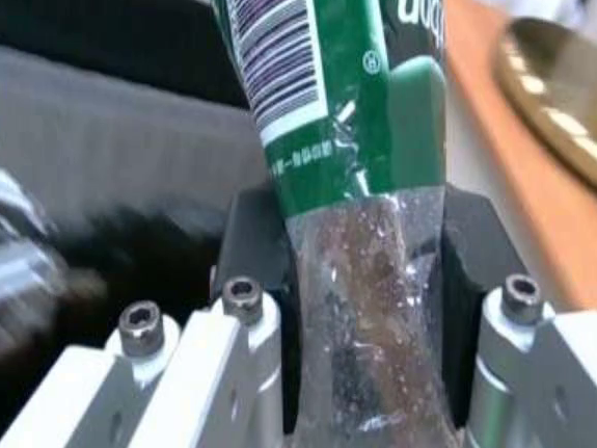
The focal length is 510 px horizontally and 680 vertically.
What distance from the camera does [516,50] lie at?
47.5 centimetres

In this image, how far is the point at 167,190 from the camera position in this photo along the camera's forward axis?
2.502 ft

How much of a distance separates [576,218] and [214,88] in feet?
1.713

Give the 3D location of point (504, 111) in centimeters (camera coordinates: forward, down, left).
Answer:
(43.6, -7.3, -17.9)

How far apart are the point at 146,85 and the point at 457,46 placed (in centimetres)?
44.0

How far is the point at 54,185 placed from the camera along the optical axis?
0.723 metres

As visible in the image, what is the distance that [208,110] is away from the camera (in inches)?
29.46

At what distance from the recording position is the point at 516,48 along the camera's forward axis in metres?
0.475

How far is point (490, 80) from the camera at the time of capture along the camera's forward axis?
466 mm

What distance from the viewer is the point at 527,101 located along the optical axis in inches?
17.12

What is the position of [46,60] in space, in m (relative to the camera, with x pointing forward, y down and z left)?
(0.673, -0.163, 0.336)

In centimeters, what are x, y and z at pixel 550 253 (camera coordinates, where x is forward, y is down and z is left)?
(33.4, 1.4, -16.7)

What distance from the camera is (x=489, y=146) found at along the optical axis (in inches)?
15.86

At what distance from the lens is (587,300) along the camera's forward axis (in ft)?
1.016

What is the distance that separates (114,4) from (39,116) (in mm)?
150

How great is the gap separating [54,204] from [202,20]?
0.967 feet
